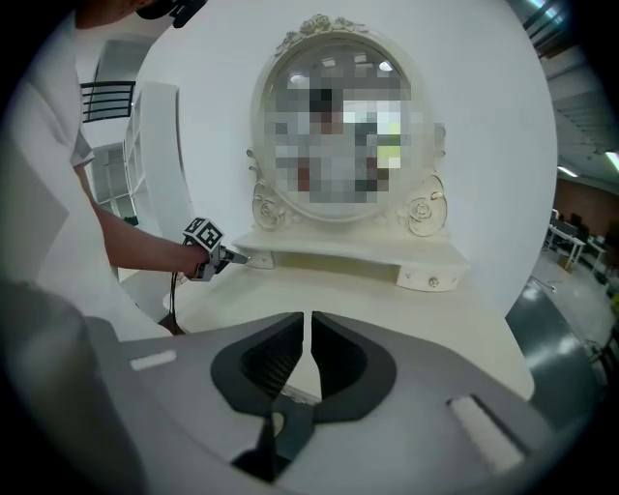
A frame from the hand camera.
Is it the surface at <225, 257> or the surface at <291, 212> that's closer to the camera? the surface at <225, 257>
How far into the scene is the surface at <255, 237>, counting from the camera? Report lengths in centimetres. 55.6 cm
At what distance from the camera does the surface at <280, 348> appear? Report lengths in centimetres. 7.4 cm
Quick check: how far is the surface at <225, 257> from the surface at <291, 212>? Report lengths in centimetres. 27.0 cm
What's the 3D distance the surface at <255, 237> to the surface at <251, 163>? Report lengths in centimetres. 28.3 cm
